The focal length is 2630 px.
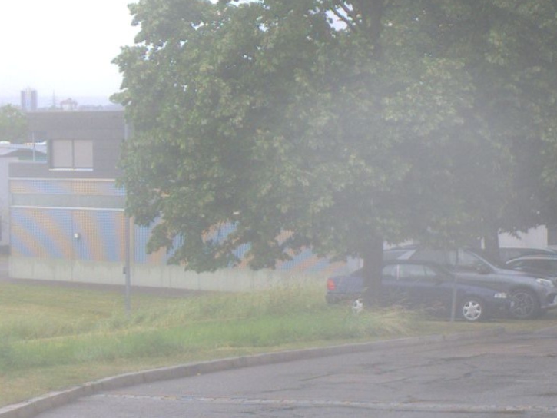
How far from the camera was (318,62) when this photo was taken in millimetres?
48093

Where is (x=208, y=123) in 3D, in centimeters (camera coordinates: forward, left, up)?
(4786, 127, 154)

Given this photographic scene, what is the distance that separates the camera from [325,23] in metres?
48.6

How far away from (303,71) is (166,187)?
341 cm

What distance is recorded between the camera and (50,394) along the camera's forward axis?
2563 cm

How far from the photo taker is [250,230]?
4749 cm

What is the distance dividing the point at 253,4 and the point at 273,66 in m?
2.14

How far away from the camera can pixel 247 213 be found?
155ft

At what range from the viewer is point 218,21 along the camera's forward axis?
50736 mm

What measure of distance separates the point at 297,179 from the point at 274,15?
3623mm

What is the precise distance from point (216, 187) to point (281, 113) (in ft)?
5.93

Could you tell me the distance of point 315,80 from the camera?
48404 millimetres

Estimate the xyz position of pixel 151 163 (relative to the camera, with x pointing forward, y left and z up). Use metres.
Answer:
(50.60, 2.43, 0.87)

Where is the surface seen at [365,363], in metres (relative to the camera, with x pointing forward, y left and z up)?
(35.37, -1.16, -2.05)

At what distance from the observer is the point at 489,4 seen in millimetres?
51770

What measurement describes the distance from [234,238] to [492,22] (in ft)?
23.5

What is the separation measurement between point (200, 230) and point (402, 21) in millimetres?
6186

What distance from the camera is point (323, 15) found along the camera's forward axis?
5058 centimetres
